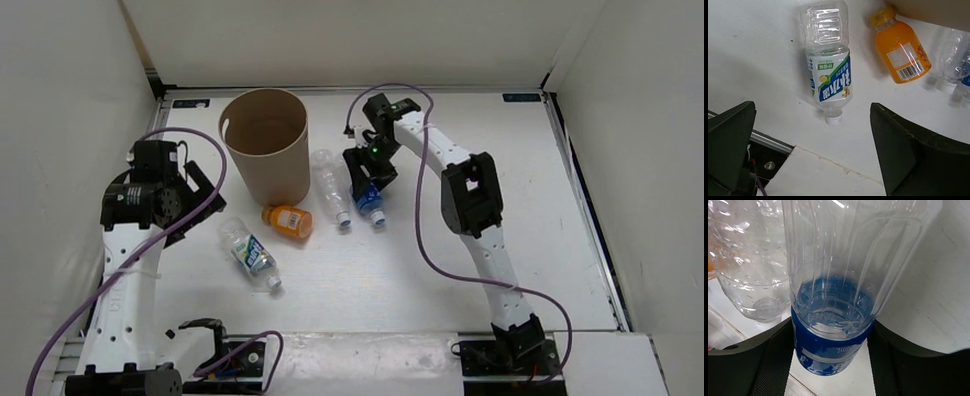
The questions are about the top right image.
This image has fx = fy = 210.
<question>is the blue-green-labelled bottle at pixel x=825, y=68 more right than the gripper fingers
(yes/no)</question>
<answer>yes</answer>
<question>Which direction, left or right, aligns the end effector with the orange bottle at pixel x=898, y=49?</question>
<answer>right</answer>
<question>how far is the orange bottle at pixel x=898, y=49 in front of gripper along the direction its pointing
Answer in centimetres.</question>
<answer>15.3</answer>
